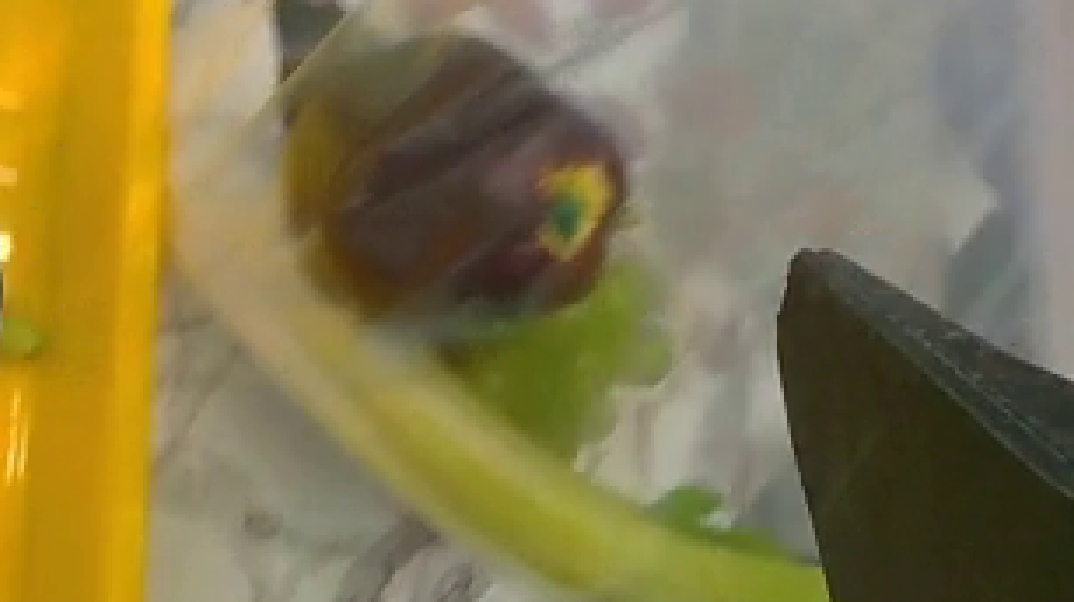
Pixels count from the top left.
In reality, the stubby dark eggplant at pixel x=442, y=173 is 0.09 m wide.
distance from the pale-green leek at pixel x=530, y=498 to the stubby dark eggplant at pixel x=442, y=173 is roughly 0.08 m
